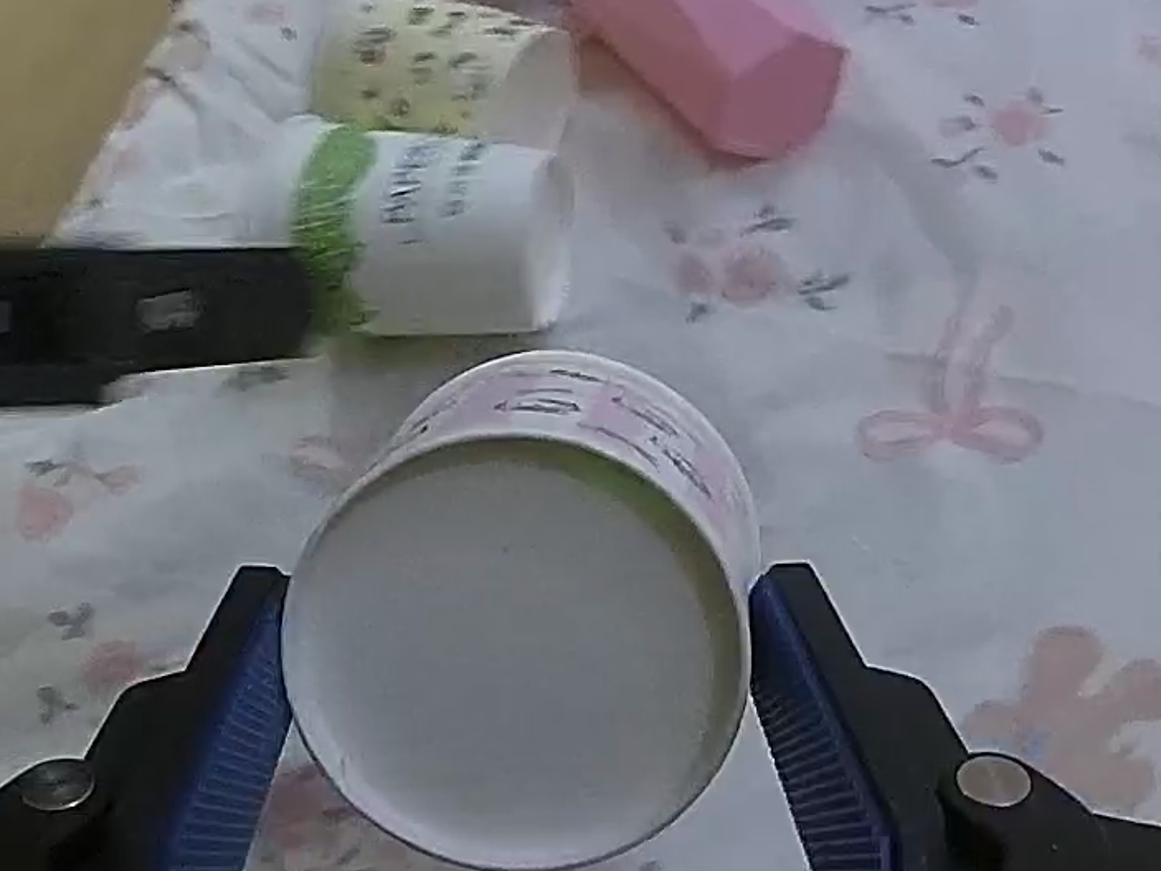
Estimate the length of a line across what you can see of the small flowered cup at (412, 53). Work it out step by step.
Real size ≈ 8.3 cm
Edges: (318, 43), (569, 72)
Size in pixels = √((569 - 318)² + (72 - 43)²) = 253 px
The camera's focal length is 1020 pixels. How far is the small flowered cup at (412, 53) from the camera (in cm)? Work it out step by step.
Distance from the camera = focal length · real size / size in pixels = 1020 · 8.3 / 253 = 33.5 cm
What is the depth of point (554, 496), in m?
0.102
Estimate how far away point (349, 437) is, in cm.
30.0
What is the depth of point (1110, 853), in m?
0.061
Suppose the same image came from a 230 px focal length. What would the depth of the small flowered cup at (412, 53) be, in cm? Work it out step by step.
Distance from the camera = focal length · real size / size in pixels = 230 · 8.3 / 253 = 7.5 cm
